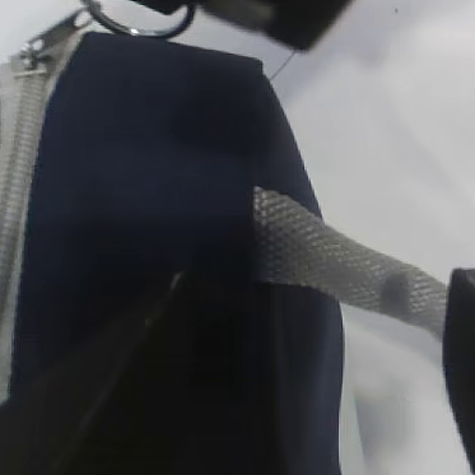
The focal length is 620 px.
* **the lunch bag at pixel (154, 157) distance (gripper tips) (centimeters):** 5.1
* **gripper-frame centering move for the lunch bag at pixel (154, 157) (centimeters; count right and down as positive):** [-3.6, -2.6]
